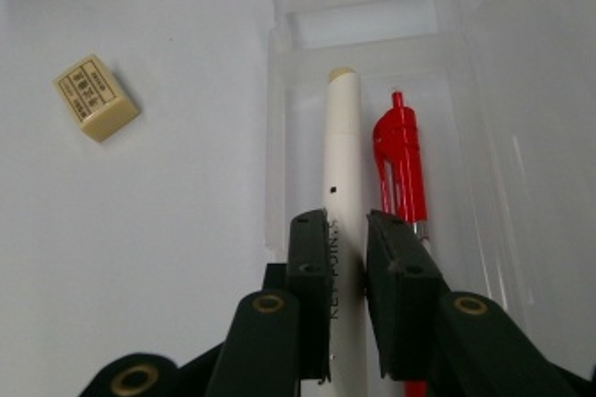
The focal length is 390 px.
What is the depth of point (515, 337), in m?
0.06
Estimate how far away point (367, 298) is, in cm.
9.0
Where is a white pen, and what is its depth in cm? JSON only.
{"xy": [342, 152], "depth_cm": 9.9}
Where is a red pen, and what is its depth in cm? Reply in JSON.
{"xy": [397, 155], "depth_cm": 13.4}
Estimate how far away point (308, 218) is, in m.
0.09
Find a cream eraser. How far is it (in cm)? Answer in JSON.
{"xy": [96, 97], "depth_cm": 16.2}
